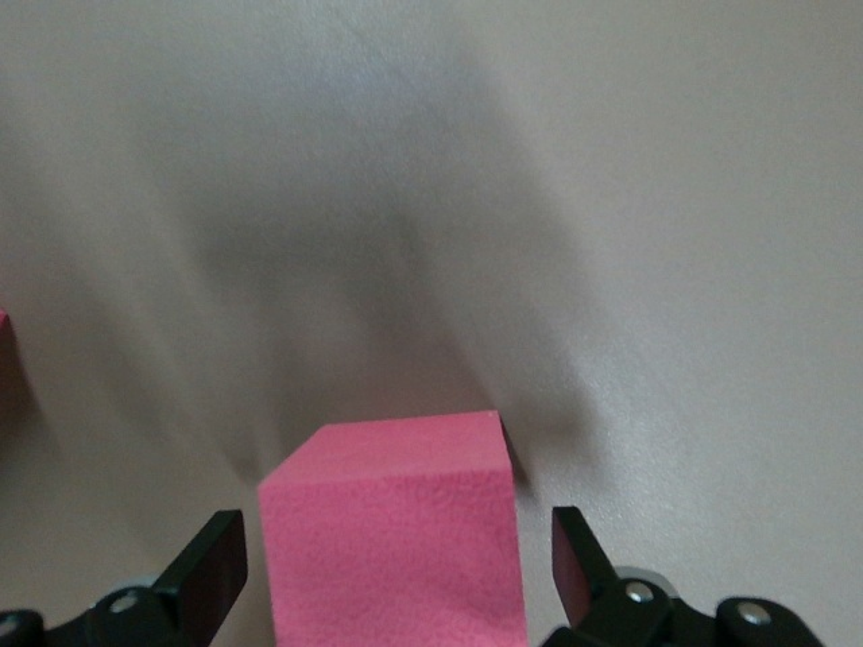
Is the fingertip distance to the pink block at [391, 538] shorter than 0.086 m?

yes

